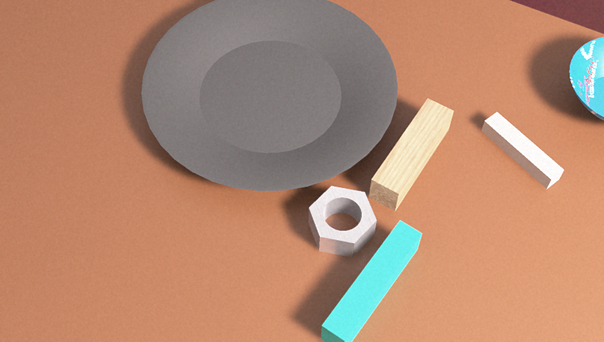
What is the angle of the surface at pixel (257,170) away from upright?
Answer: 70°
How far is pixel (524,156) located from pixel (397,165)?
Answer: 92 millimetres
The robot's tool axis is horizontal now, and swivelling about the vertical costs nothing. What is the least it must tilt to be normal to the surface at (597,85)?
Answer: 90°
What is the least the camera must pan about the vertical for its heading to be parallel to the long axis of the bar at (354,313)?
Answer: 35°
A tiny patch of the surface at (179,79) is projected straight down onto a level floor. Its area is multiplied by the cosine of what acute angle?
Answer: 20°
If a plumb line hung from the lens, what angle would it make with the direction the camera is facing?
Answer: 33°
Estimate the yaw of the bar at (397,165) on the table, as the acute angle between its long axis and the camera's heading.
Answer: 32°
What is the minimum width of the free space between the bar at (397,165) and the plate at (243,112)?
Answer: 12 millimetres
